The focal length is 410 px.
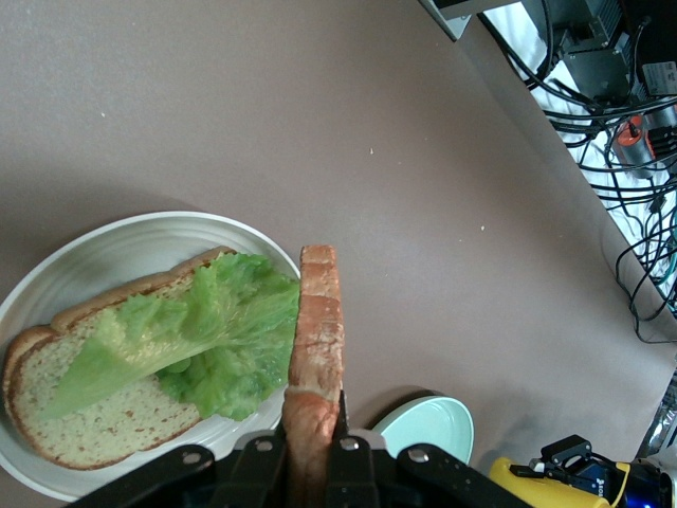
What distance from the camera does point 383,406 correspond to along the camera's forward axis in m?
0.429

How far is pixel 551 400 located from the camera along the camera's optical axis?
0.674m

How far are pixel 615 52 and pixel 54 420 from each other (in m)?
0.570

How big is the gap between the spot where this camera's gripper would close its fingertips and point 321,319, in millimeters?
40

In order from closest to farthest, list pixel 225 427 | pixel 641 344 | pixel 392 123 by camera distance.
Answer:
pixel 225 427 → pixel 392 123 → pixel 641 344

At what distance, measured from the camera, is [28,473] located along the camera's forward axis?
0.231 meters

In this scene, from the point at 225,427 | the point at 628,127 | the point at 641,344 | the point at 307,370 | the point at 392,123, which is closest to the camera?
the point at 307,370

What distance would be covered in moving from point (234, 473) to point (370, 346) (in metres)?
0.302

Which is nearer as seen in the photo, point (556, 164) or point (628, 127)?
point (556, 164)

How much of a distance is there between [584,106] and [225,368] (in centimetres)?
48.0

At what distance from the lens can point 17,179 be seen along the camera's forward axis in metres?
0.212

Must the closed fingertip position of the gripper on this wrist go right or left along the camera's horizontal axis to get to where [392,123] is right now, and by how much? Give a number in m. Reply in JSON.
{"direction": "right", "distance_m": 0.053}

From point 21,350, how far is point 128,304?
0.058m

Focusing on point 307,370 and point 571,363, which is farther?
point 571,363

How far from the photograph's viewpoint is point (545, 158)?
1.571 ft

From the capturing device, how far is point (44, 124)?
0.212 m

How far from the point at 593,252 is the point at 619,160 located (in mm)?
137

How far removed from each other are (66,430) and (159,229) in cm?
12.8

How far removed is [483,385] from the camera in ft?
1.753

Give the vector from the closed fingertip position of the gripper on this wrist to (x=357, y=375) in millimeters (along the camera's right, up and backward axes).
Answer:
(25, -50, -230)

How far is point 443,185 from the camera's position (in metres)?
0.393

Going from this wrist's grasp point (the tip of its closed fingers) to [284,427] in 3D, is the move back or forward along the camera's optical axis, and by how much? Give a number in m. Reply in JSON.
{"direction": "back", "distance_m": 0.036}

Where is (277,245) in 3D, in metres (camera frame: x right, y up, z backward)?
(-0.046, 0.009, -0.290)

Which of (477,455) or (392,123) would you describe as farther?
(477,455)

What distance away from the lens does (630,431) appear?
3.304 feet

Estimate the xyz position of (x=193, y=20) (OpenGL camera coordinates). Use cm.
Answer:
(-8.7, 13.9, -23.8)

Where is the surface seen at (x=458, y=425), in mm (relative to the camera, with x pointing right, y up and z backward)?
(141, -203, -494)
